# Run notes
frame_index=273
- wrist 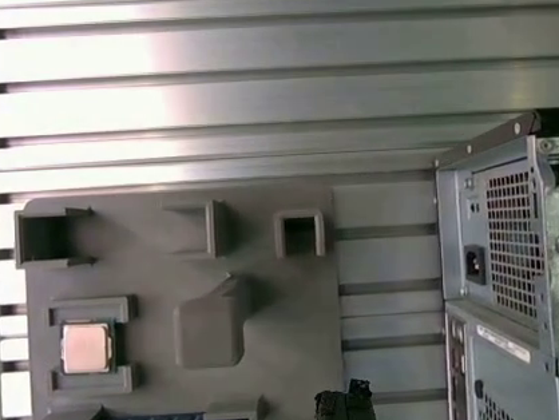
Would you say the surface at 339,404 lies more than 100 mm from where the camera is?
Yes.
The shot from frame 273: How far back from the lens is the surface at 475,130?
About 381 mm.
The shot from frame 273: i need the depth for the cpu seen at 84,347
About 366 mm.
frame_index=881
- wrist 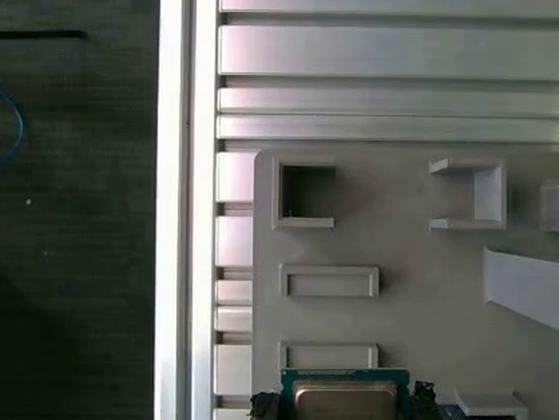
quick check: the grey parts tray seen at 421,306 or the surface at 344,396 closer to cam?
The surface at 344,396.
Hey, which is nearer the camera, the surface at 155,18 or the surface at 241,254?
The surface at 241,254.
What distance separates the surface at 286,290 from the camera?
About 311 mm.
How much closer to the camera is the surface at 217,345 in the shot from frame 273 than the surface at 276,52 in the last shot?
95 mm.
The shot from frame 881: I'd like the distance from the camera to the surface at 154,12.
About 1194 mm.
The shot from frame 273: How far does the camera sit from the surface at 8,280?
About 390 mm.
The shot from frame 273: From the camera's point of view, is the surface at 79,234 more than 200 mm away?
Yes.
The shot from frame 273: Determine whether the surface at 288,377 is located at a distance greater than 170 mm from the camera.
Yes.
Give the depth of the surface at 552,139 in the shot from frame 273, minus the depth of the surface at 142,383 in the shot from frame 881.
-972 mm.
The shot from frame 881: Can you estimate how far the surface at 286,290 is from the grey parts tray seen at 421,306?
About 84 mm.
